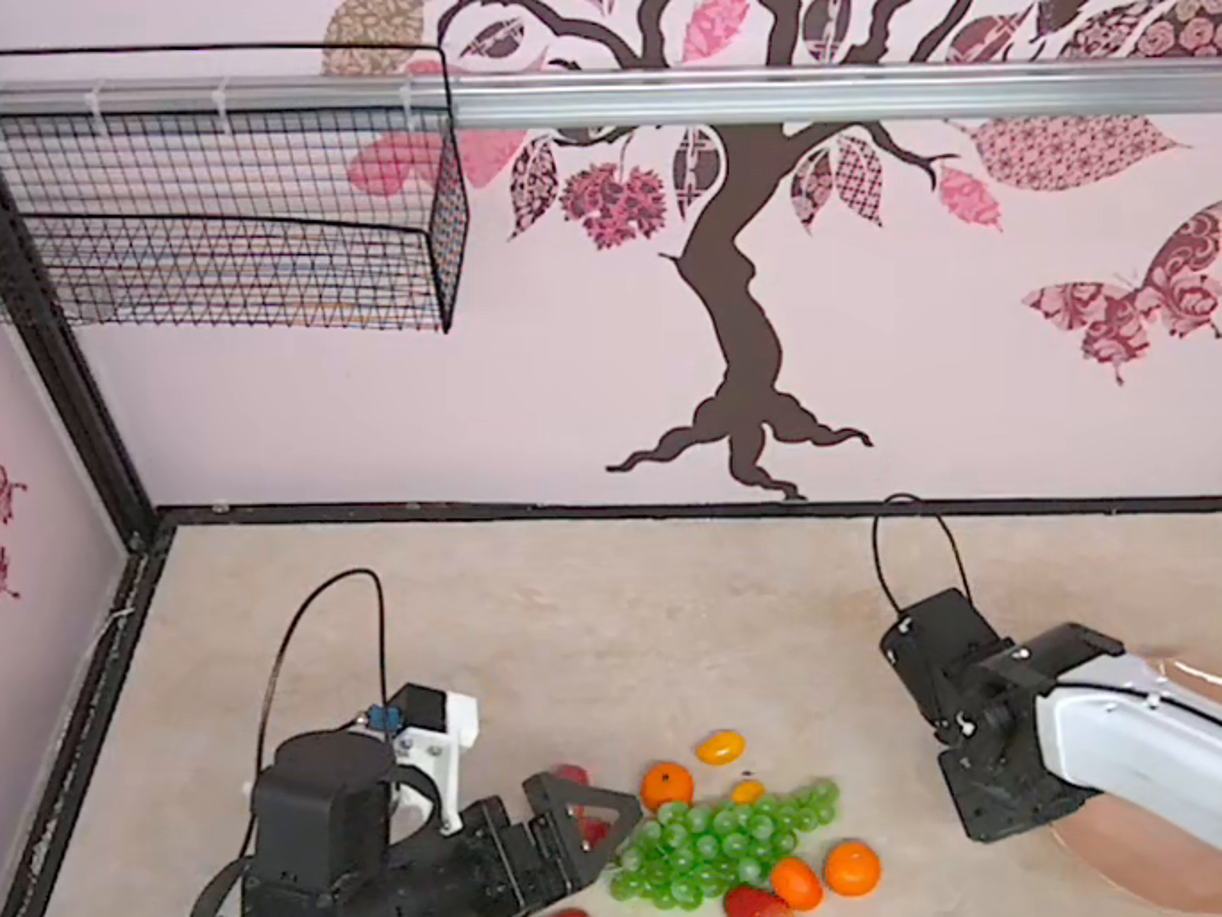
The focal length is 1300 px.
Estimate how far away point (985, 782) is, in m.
0.77
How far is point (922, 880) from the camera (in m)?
0.99
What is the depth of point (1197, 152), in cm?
101.6
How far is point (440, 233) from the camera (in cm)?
83.3
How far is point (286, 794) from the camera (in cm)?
60.1
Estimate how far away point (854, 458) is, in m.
1.24
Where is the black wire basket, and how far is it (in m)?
(113, 183), 0.956 m
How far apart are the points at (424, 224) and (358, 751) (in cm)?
36.8
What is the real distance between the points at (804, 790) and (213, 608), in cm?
55.8
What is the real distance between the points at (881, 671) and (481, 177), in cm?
51.9
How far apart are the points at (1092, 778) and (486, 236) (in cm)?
67.3
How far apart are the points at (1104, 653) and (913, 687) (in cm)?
14.1
